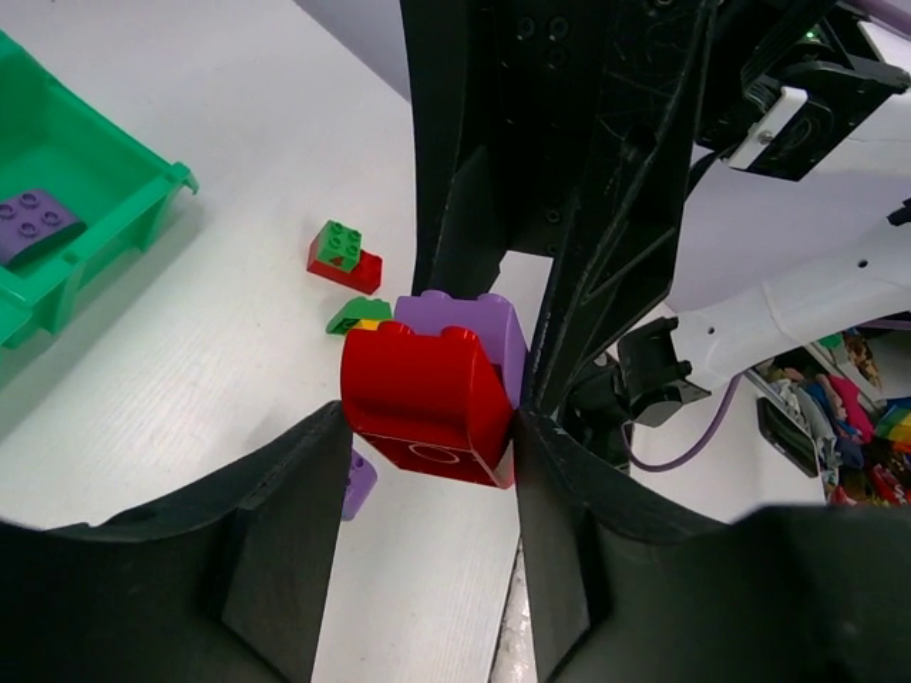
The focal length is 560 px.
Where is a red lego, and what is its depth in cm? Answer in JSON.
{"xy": [424, 399], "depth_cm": 11.6}
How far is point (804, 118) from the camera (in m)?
0.225
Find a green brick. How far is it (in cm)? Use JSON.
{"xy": [339, 242], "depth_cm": 46.2}
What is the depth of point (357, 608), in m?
0.385
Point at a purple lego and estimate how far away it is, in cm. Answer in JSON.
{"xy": [33, 216], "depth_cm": 34.1}
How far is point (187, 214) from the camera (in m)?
0.434
